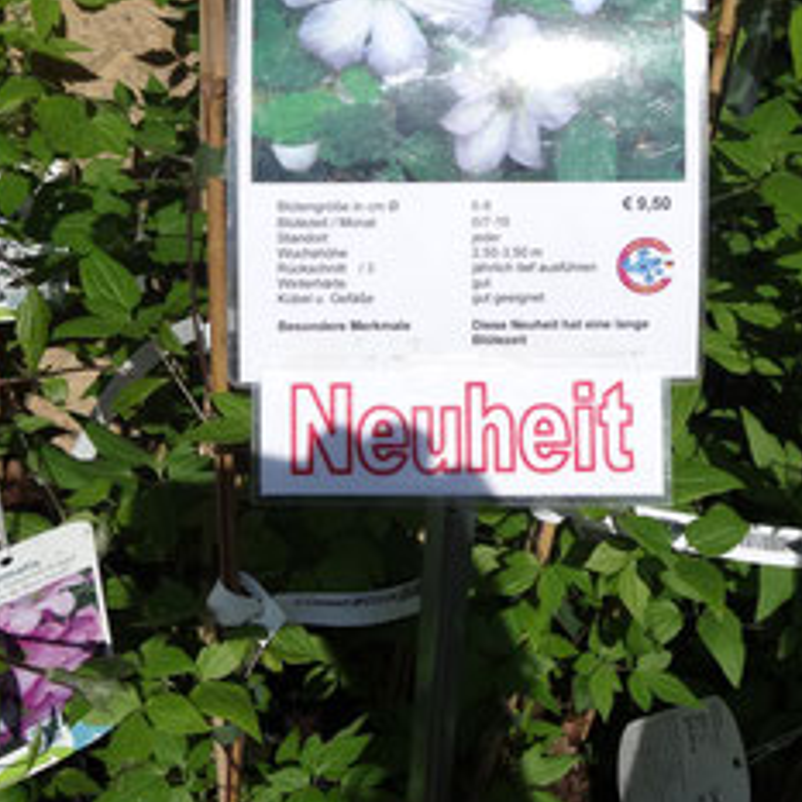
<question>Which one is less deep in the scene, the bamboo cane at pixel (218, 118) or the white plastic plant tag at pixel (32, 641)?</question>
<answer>bamboo cane</answer>
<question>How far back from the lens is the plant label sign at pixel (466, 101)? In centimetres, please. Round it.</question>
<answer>71</answer>
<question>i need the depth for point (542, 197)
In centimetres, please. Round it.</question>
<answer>71</answer>
